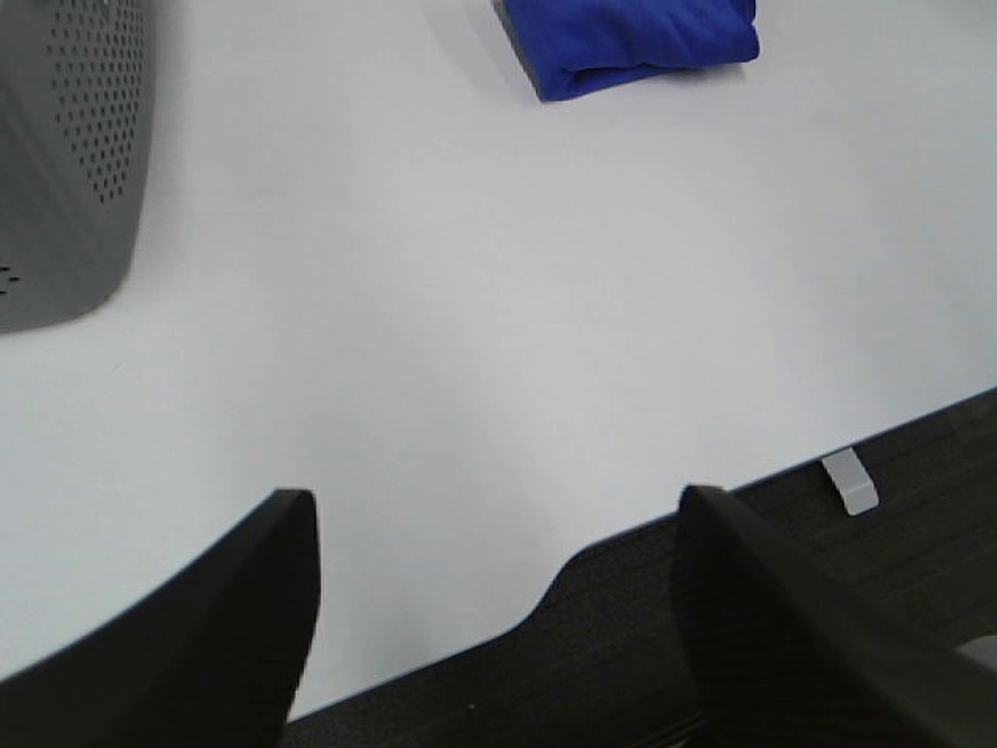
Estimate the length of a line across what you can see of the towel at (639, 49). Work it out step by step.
Physical size ≈ 16.8 cm
Endpoints: (521, 49), (757, 49)
Apparent size = 757 - 521 = 236 px
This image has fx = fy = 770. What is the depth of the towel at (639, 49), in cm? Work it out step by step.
Distance from the camera = focal length * physical size / apparent size = 770 * 16.8 / 236 = 54.8 cm
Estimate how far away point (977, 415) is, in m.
1.362
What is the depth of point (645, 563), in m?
1.213
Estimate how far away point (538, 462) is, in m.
0.428
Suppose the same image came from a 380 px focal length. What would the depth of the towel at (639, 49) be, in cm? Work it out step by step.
Distance from the camera = focal length * physical size / apparent size = 380 * 16.8 / 236 = 27.1 cm
